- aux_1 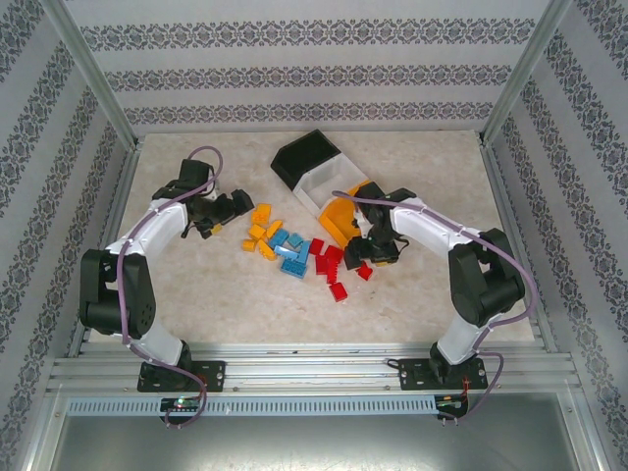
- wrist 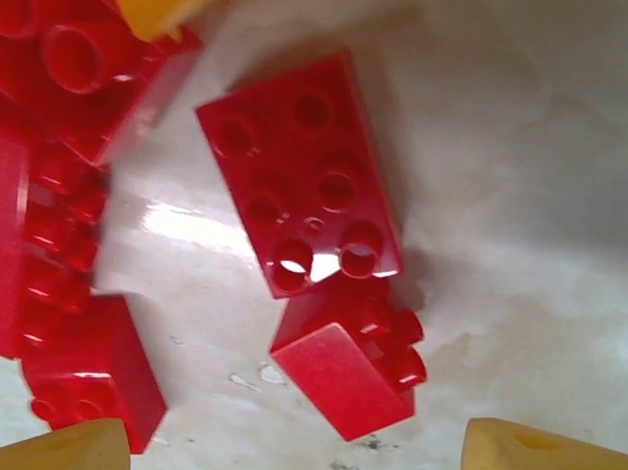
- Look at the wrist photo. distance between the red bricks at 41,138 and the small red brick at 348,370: 3.2 in.
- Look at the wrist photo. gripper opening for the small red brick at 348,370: 1.4 in.
